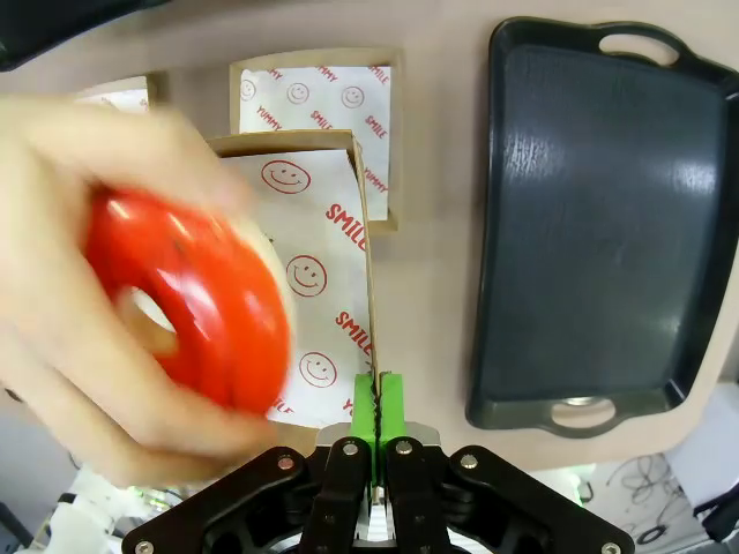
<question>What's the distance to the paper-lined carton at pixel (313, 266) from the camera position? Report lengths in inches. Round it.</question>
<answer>The paper-lined carton at pixel (313, 266) lies at roughly 6 inches from the camera.</answer>
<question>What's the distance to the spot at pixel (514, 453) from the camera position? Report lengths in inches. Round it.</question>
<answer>The spot at pixel (514, 453) lies at roughly 18 inches from the camera.</answer>
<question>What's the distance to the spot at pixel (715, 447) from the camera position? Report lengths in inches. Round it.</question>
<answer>The spot at pixel (715, 447) lies at roughly 50 inches from the camera.</answer>
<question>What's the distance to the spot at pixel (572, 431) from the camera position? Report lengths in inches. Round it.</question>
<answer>The spot at pixel (572, 431) lies at roughly 16 inches from the camera.</answer>
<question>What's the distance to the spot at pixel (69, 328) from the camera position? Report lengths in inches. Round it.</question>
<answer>The spot at pixel (69, 328) lies at roughly 3 inches from the camera.</answer>
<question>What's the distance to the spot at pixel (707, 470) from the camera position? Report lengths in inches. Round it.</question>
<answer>The spot at pixel (707, 470) lies at roughly 50 inches from the camera.</answer>
